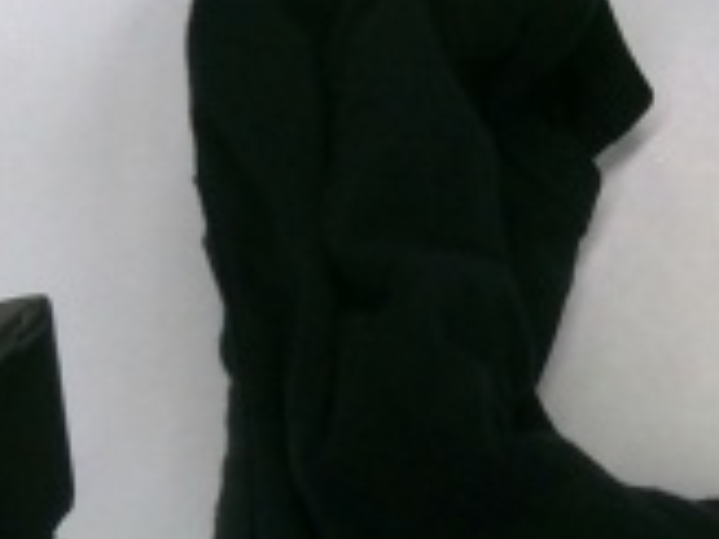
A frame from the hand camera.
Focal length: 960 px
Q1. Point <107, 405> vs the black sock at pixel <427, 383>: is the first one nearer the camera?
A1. no

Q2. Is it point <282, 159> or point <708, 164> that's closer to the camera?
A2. It looks like point <282, 159> is nearer.

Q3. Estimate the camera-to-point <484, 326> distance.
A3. 6.7 in.

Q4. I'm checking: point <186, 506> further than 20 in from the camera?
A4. no

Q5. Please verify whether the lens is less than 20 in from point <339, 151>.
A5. yes

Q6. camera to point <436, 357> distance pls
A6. That's 6.5 in.

